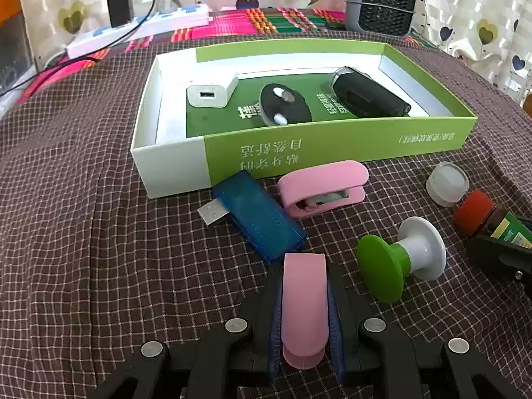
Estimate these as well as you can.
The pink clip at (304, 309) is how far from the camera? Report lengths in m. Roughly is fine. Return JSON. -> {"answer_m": 0.10}
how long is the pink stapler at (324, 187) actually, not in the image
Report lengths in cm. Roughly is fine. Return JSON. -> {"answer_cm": 5}
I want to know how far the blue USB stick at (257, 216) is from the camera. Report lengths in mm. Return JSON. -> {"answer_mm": 130}
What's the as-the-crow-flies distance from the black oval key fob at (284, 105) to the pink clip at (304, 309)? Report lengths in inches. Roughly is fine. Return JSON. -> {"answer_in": 5}
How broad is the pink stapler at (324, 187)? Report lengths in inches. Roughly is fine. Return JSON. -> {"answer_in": 1}
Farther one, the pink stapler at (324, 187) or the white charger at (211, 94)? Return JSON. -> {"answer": "white charger"}
